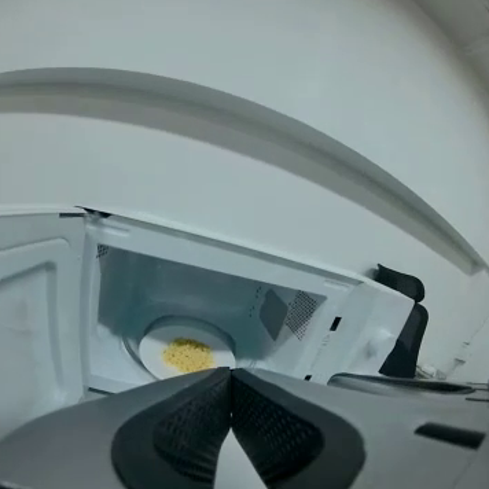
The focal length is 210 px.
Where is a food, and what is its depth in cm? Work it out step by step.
Location: (184, 355)
Edge pixels: (162, 355), (212, 355)
Span in pixels = 212 - 162 = 50 px
Physical span ≈ 7.8 cm
Distance = focal length * physical span / span in pixels = 210 * 7.8 / 50 = 32.8 cm
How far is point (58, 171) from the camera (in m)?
0.682
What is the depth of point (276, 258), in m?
0.219
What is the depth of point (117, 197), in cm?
76.3
